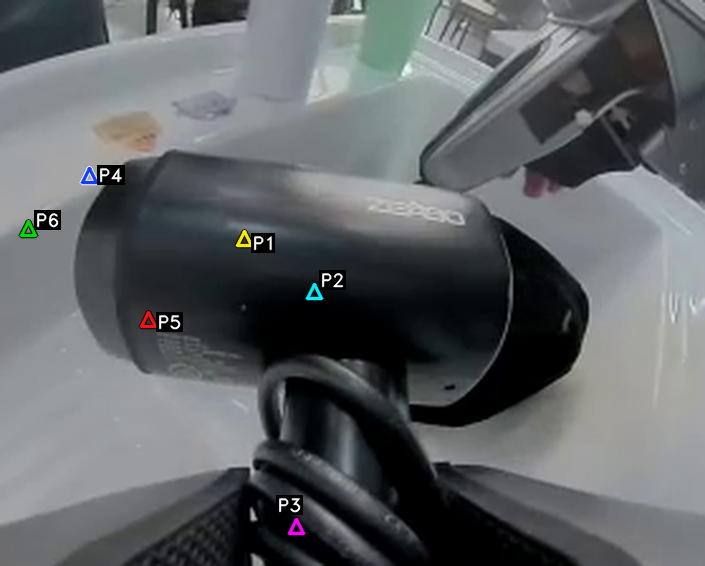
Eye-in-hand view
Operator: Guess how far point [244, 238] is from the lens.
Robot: 102 millimetres
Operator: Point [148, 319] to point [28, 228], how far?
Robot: 107 millimetres
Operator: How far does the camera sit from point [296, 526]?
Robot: 80 millimetres
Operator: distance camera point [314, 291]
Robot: 104 millimetres
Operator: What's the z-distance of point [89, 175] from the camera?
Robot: 170 millimetres
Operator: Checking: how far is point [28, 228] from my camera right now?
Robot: 144 millimetres
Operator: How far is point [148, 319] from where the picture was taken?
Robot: 103 millimetres
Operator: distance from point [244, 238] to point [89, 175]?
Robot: 135 millimetres
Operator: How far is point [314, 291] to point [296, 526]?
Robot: 60 millimetres
